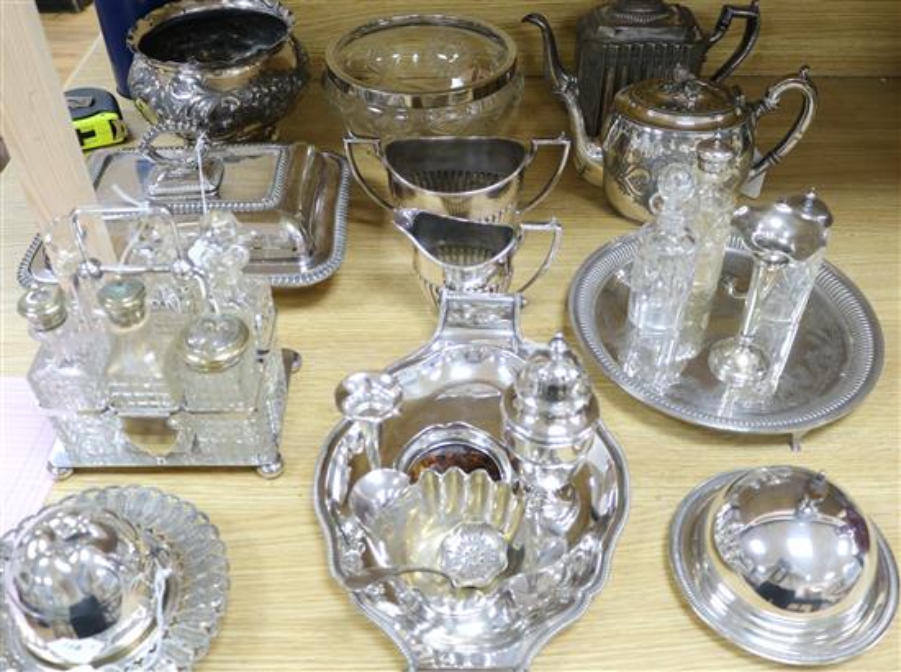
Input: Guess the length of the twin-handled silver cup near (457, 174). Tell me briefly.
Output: Maybe 178 mm.
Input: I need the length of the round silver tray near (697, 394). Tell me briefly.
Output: I'd guess 256 mm.
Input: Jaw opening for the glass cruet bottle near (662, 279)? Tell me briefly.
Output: 49 mm wide.
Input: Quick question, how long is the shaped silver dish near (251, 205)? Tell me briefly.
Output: 273 mm or so.
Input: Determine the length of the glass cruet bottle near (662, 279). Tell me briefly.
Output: Maybe 176 mm.
